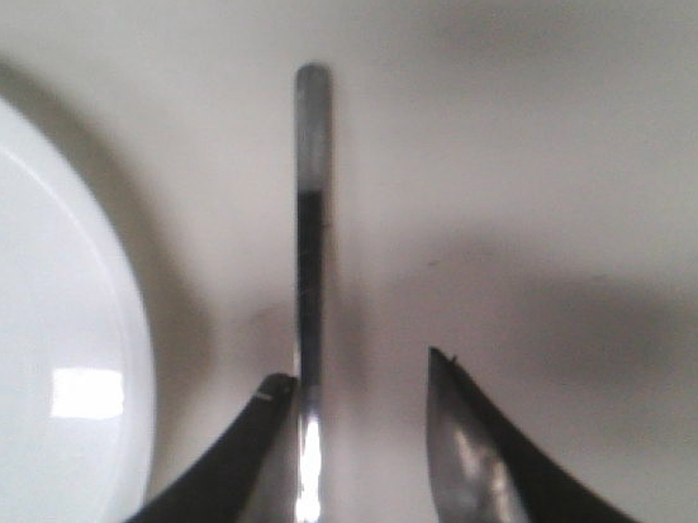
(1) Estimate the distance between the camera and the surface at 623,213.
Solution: 6.7 inches
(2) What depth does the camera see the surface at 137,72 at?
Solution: 6.6 inches
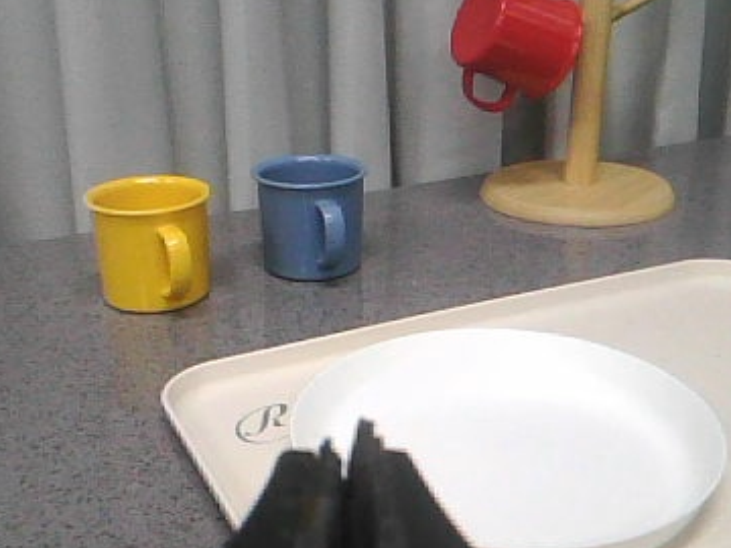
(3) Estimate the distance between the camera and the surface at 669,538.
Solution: 14.8 inches
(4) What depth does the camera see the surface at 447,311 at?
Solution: 22.8 inches
